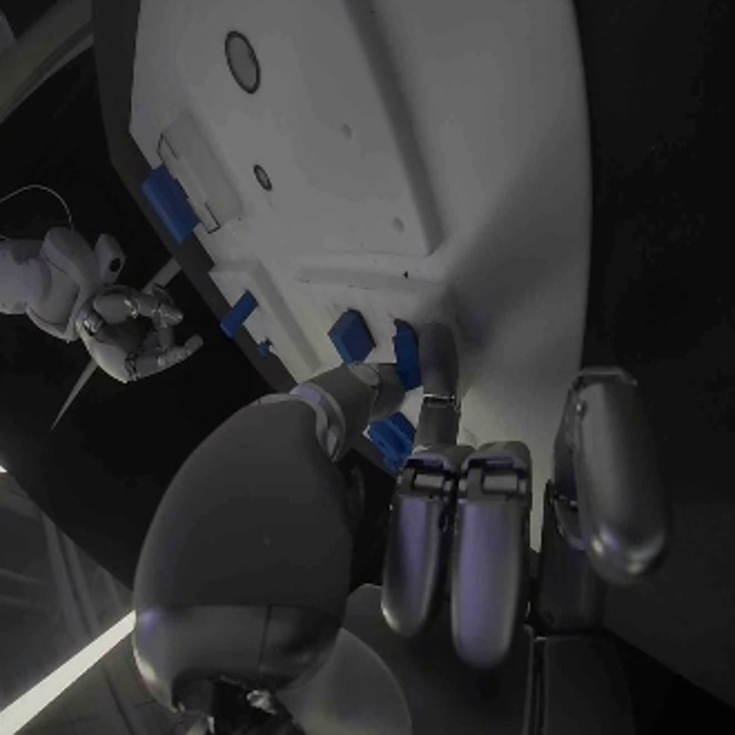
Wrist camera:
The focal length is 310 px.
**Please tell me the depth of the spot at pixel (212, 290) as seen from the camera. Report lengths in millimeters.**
Somewhere near 501 millimeters.

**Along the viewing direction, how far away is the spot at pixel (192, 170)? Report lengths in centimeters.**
Estimated at 16.8 centimeters.

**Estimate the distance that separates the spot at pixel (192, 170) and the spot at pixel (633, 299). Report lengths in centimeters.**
Around 23.2 centimeters.

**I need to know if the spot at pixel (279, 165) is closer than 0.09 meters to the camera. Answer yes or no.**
no

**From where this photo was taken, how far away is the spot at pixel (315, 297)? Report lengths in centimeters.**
Approximately 18.8 centimeters.

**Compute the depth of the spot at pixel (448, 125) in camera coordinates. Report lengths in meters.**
0.075 meters or so.

